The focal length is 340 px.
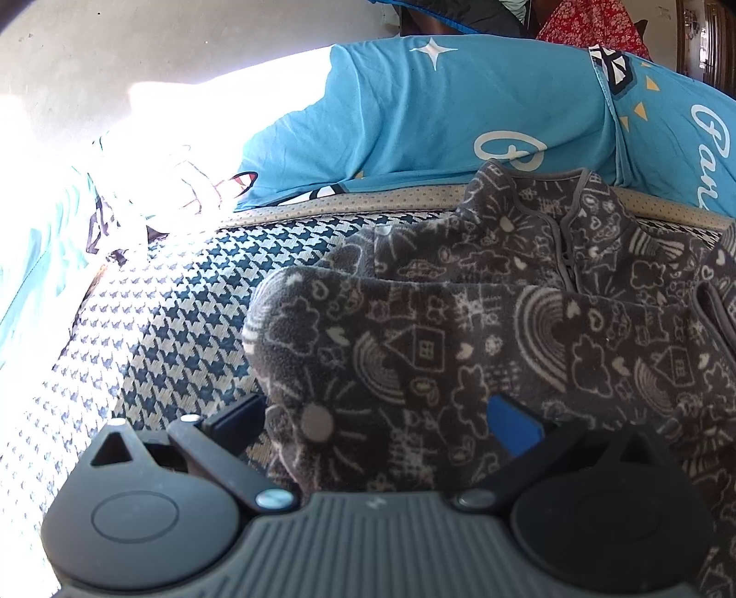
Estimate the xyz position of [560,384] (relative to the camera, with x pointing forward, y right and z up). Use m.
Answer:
(0.169, 0.103, -0.037)

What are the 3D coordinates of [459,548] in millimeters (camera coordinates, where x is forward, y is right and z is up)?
(47, 14, -39)

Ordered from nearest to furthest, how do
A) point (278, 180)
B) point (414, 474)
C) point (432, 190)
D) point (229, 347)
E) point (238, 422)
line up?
point (238, 422) < point (414, 474) < point (229, 347) < point (432, 190) < point (278, 180)

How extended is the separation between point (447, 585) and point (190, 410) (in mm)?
224

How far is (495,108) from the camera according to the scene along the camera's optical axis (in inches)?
11.23

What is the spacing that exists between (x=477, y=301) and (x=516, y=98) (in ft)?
0.786

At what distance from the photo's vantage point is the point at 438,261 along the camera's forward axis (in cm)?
24.8

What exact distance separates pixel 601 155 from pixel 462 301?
26.0 cm

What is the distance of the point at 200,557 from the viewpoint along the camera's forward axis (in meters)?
0.041

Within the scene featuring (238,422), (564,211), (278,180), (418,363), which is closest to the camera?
(238,422)

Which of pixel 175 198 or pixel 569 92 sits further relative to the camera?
pixel 175 198

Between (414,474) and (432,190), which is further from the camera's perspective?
(432,190)

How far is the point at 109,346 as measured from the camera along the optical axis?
25.5 cm

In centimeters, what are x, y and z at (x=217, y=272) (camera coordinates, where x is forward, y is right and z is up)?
(30.2, -15.1, 4.4)

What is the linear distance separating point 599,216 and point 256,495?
1.000ft

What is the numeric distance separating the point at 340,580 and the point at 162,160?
50.0cm

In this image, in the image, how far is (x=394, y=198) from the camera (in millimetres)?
322

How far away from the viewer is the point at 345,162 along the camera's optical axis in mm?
346

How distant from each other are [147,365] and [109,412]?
5.4 cm

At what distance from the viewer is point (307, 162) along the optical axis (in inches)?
13.88

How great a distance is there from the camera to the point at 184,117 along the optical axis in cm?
33.2

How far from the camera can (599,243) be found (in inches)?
9.26
